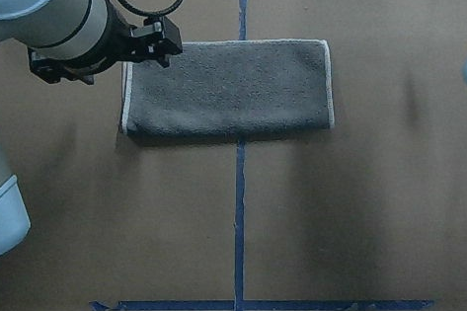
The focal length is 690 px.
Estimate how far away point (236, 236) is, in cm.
78.3
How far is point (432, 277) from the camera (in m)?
0.768
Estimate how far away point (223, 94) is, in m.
0.831
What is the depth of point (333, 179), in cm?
80.2
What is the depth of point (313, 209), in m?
0.794
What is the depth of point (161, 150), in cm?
82.0
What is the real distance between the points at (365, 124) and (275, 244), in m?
0.177
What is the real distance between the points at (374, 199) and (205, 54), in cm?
26.6
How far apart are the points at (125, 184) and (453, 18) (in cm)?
45.8
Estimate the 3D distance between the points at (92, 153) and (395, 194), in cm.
35.8
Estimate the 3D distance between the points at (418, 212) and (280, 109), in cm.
19.7
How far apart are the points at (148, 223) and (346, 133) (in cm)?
25.3
